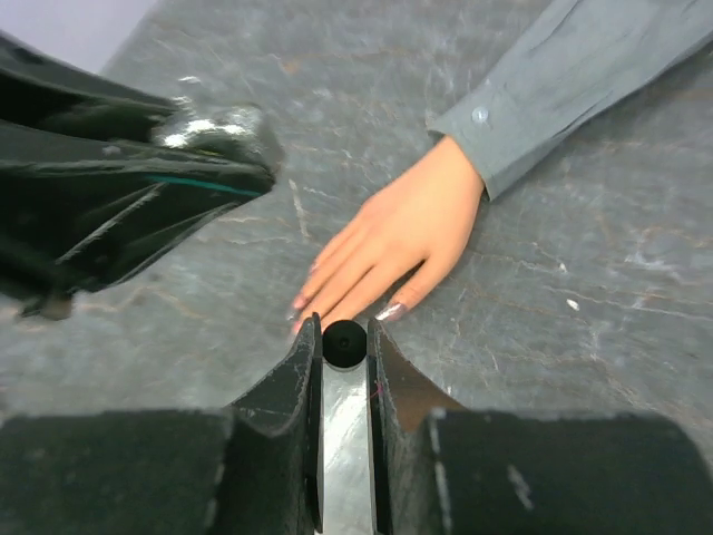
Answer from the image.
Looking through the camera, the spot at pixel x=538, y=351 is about eleven inches away.
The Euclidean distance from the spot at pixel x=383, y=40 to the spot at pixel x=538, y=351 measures thirteen inches.
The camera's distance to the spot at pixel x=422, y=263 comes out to thirteen inches.
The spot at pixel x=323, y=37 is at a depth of eighteen inches.
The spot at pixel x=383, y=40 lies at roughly seventeen inches from the camera.
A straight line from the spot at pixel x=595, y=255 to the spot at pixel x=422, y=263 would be five inches long.
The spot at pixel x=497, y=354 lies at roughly twelve inches from the camera.
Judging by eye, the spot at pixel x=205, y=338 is fifteen inches from the camera.
